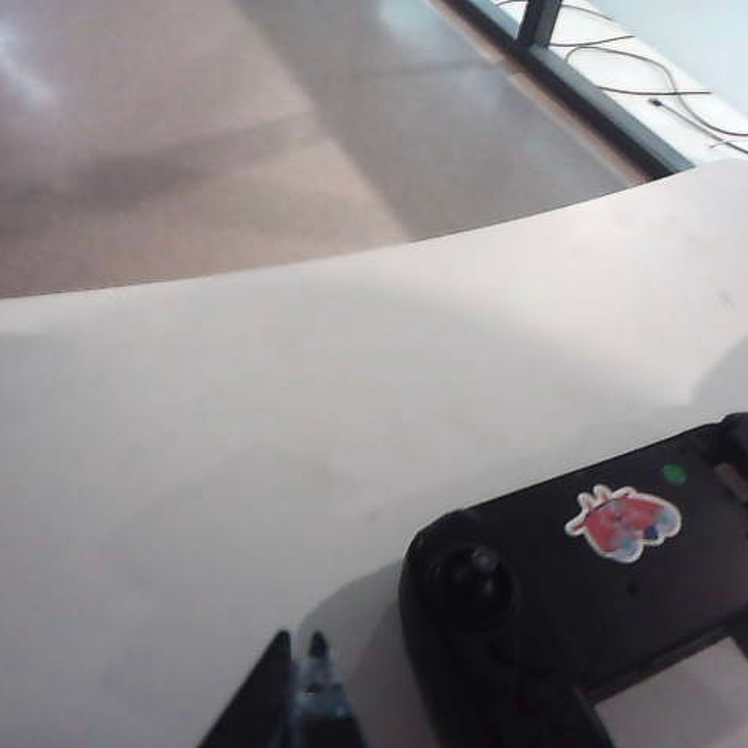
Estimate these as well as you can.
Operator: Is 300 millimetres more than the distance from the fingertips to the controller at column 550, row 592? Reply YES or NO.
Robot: YES
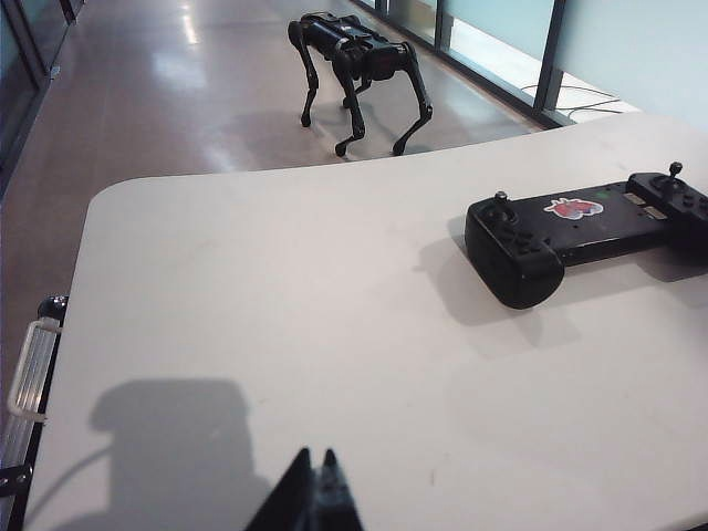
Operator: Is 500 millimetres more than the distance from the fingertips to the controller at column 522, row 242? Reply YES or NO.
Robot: YES
